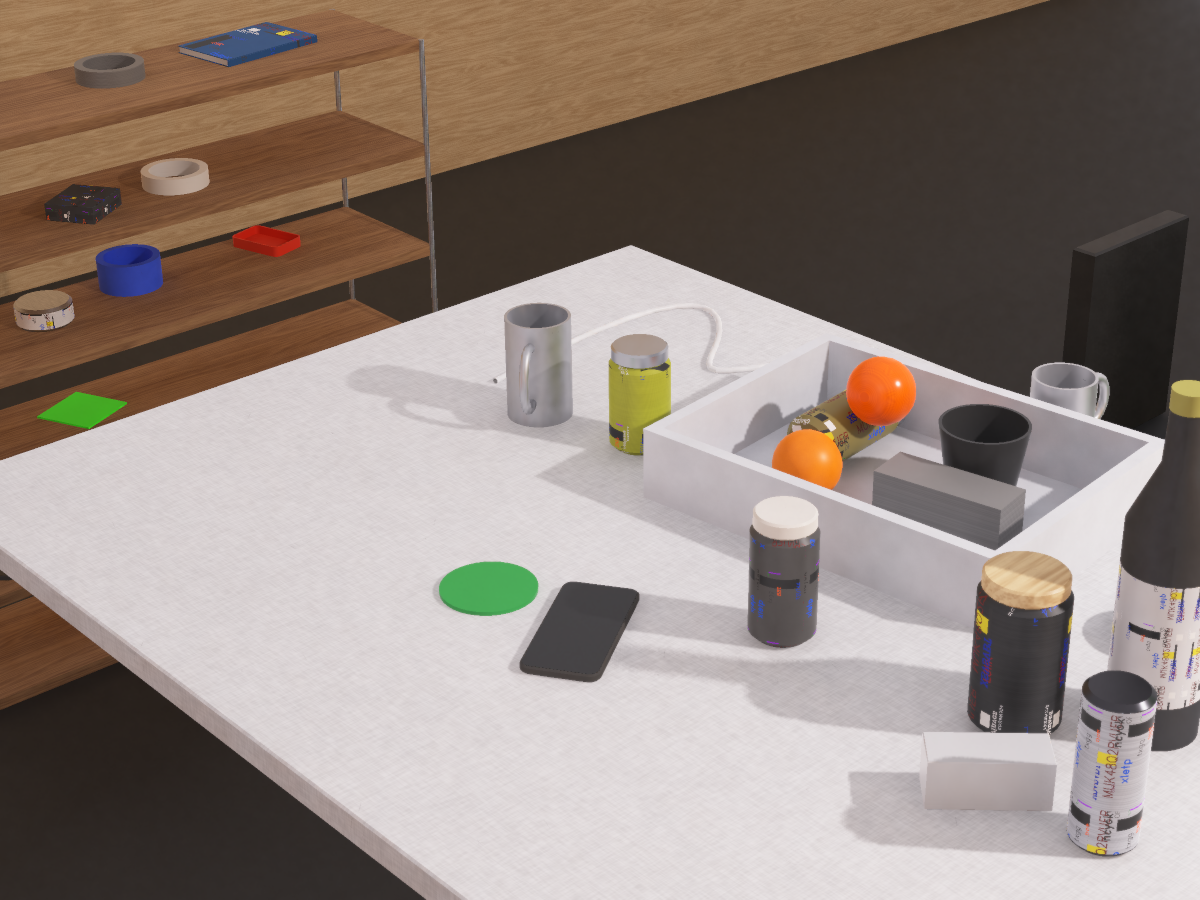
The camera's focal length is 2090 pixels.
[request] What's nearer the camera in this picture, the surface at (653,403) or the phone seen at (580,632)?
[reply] Should be the phone seen at (580,632).
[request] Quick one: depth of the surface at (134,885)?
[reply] The surface at (134,885) sits about 9.0 ft away.
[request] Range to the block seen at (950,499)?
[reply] Depth: 6.4 ft.
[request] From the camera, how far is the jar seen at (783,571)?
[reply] 5.8 ft or so.
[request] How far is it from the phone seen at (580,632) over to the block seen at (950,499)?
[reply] Around 1.2 ft.
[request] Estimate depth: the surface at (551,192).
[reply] Around 16.8 ft.
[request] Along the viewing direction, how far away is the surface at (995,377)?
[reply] The surface at (995,377) sits about 13.6 ft away.
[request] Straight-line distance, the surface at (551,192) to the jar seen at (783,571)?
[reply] About 11.3 ft, straight-line.
